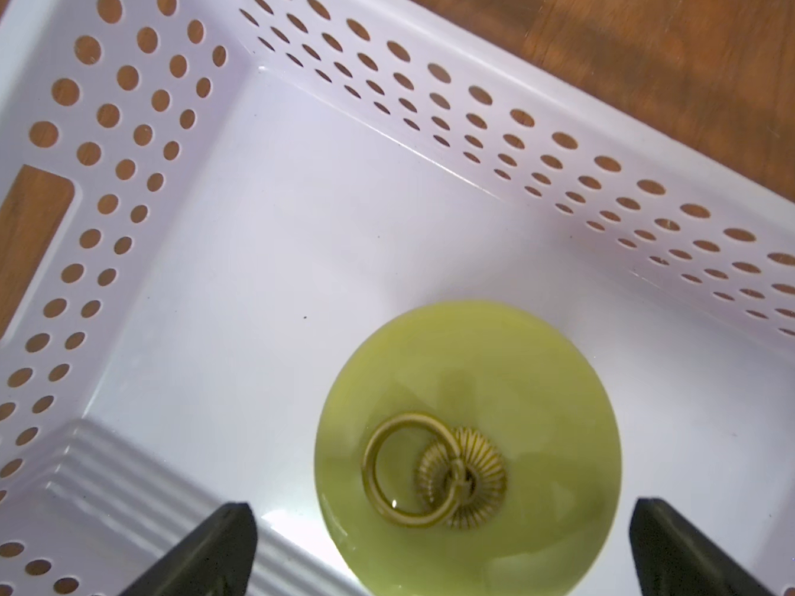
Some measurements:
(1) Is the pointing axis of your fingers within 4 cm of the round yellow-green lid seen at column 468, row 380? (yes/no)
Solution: Yes.
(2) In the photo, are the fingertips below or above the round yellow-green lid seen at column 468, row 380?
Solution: Below.
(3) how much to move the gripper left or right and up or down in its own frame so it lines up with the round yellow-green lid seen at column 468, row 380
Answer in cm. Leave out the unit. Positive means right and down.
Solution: [0.5, -2.7]
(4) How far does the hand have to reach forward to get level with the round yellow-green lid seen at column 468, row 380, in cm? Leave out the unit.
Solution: 1.7
